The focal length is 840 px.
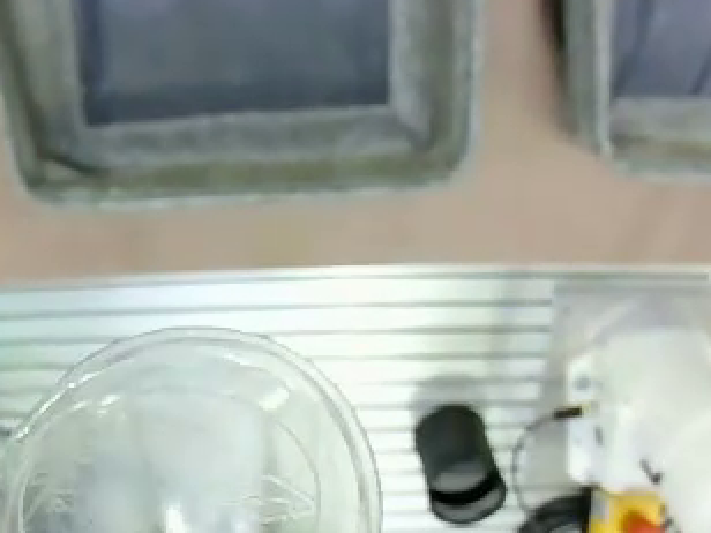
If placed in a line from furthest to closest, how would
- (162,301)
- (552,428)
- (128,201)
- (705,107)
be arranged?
(552,428), (162,301), (705,107), (128,201)

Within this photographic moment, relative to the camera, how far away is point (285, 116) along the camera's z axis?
1.872ft

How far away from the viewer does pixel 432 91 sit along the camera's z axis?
0.55 metres

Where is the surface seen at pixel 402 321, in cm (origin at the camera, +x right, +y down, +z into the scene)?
(4.7, 5.3, 83.0)

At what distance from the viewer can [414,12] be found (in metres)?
0.54

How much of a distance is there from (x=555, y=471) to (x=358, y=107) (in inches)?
21.64

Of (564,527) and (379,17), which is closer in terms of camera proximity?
(379,17)

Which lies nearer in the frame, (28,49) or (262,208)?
(28,49)

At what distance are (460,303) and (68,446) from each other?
0.74 meters

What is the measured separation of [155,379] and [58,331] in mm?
730

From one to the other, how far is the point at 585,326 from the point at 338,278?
262 millimetres

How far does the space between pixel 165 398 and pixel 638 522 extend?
897 mm

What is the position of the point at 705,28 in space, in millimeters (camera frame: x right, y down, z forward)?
(261, -178, 573)

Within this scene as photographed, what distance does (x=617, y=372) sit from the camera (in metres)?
0.81

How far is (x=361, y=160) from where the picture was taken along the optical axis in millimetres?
571

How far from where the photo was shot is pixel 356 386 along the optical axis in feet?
2.82

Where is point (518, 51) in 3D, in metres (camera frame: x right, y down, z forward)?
(0.116, -0.150, 0.573)

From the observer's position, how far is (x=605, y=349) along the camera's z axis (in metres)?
0.84

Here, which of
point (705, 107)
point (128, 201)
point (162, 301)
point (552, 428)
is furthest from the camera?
point (552, 428)

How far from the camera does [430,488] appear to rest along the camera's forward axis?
0.85m

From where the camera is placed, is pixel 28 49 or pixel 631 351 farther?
pixel 631 351

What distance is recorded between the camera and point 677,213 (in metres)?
0.65

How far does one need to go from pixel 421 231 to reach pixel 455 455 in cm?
31.0
